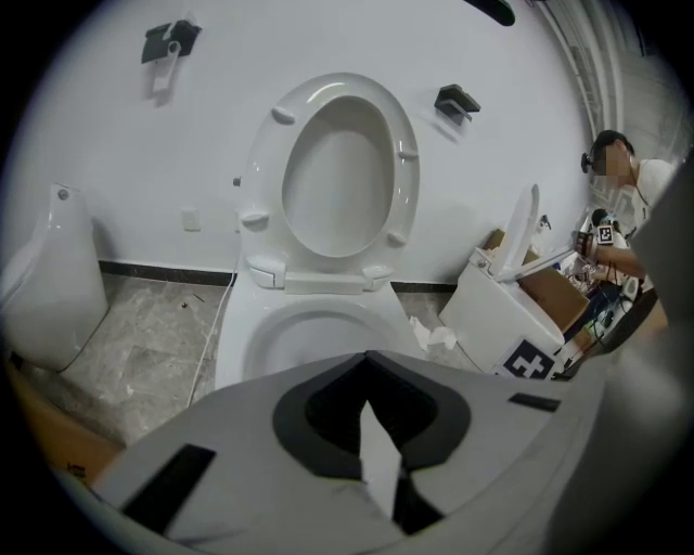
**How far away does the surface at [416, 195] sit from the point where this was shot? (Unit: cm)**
33.2 cm

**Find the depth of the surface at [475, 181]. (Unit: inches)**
27.7 in

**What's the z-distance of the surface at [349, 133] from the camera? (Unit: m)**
0.274 m

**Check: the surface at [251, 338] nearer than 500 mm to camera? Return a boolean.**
true

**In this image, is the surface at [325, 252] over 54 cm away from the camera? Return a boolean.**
false

